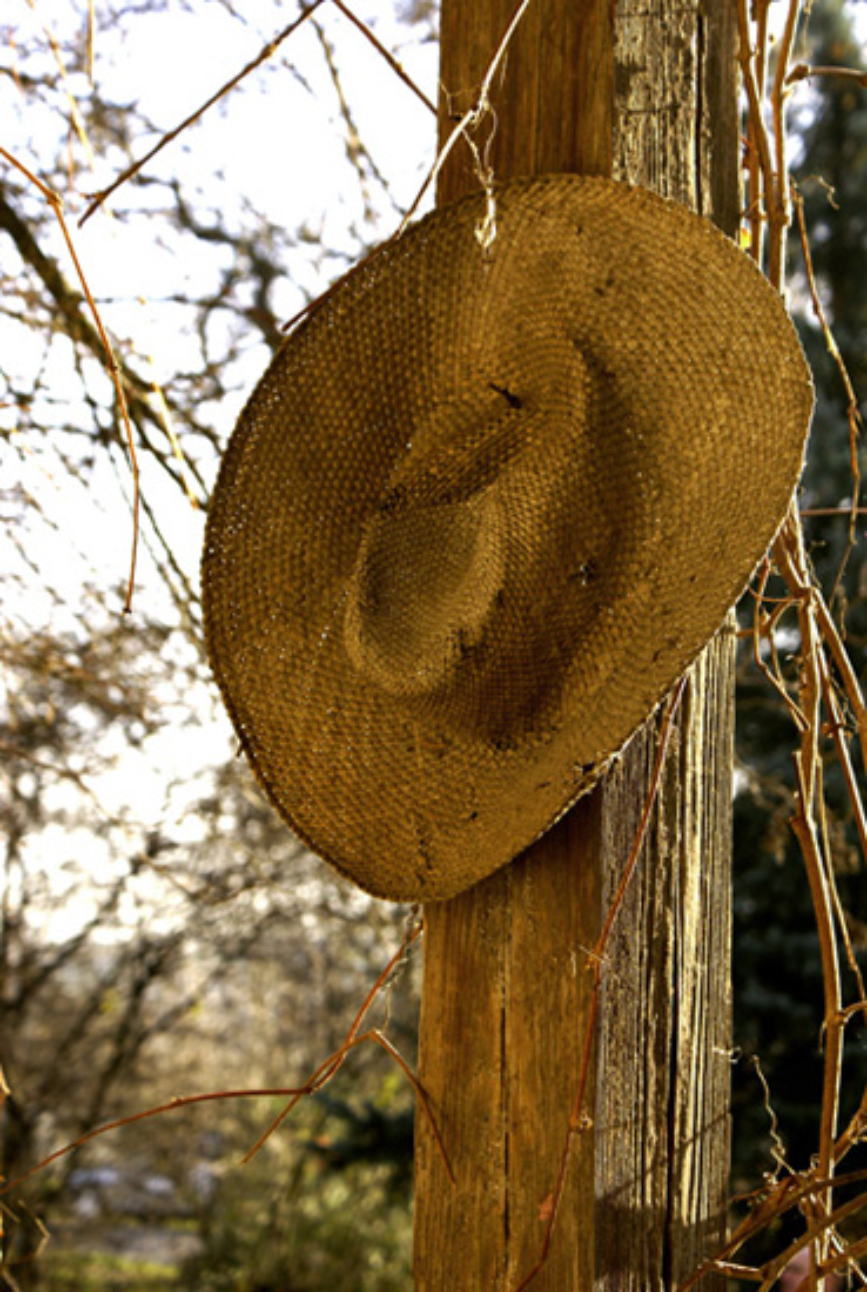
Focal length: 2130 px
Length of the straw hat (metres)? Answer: 0.350
